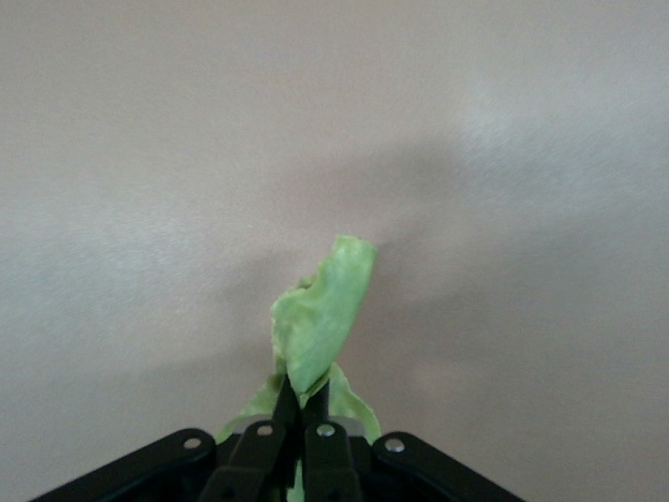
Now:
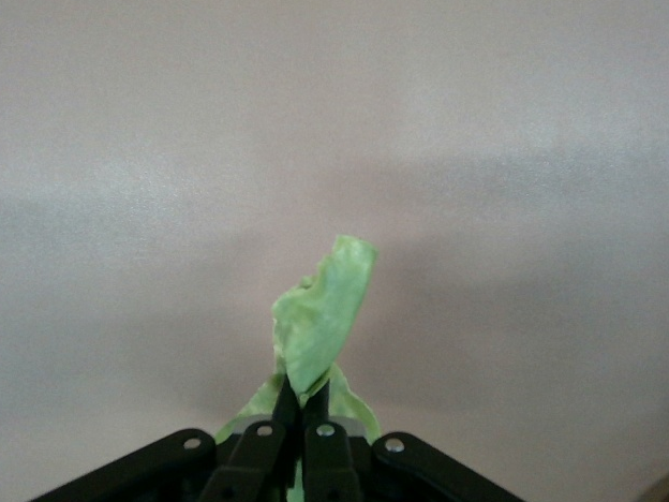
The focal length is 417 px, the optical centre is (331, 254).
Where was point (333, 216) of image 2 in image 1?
[409, 284]
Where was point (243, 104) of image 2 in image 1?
[282, 164]
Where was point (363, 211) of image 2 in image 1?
[444, 274]
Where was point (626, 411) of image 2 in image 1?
out of view
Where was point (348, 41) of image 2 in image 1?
[401, 72]
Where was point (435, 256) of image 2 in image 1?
[538, 315]
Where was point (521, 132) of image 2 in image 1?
[621, 151]
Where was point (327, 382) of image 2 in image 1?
on the gripper
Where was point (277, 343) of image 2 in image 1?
moved
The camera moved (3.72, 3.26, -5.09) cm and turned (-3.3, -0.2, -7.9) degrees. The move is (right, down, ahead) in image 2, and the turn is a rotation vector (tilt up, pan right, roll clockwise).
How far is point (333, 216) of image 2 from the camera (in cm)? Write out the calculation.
Same point in image 1: (409, 284)
Lens distortion: small
With the camera's turn undone = (409, 284) rotated by (3.3, 0.2, 7.9) degrees = (407, 271)
Parallax in x = 407 - 333 = 74 px
Pixels from centre = 407 - 331 = 76 px
Depth = (focal length * move right - pixels from centre * move ahead) / parallax = (417 * 3.72 - 76 * (-5.09)) / 74 = (1551.24 - (-386.84)) / 74 = 1938.08 / 74 = 26.2 cm
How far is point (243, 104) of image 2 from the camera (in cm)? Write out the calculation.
Same point in image 1: (282, 164)
Lens distortion: small
With the camera's turn undone = (282, 164) rotated by (3.3, 0.2, 7.9) degrees = (297, 133)
Parallax in x = 297 - 243 = 54 px
Pixels from centre = 297 - 331 = -34 px
Depth = (focal length * move right - pixels from centre * move ahead) / parallax = (417 * 3.72 - (-34) * (-5.09)) / 54 = (1551.24 - 173.06) / 54 = 1378.18 / 54 = 25.5 cm
